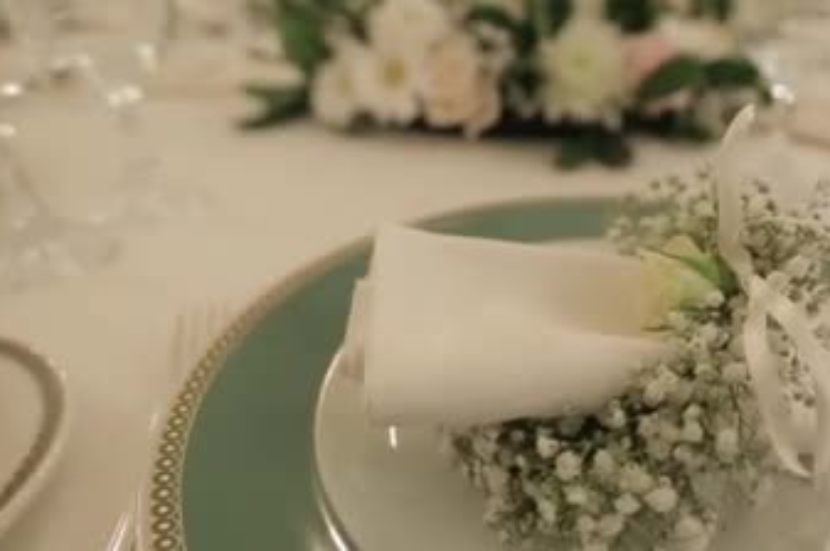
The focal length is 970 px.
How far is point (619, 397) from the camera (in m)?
0.27
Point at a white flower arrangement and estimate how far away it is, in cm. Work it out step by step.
Pixel: (520, 52)
Endpoints: (284, 52), (757, 72)
Span in pixels = sqrt((757 - 284)^2 + (72 - 52)^2) = 473 px
Actual span: about 27.2 cm
Depth = focal length * actual span / span in pixels = 970 * 27.2 / 473 = 55.8 cm
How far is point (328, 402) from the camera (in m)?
0.32
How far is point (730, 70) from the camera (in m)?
0.56
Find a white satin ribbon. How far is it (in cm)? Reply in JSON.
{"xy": [769, 377], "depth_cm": 25.9}
